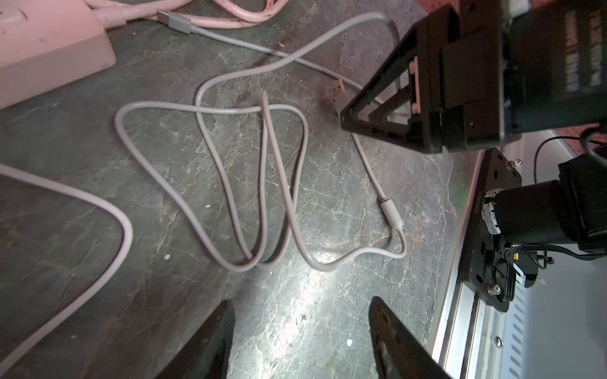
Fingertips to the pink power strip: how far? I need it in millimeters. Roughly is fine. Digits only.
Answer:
186
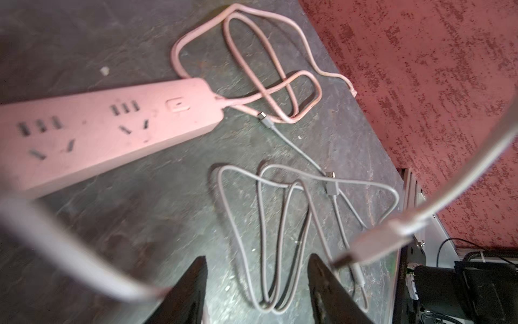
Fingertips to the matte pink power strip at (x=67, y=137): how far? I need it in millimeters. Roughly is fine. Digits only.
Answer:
127
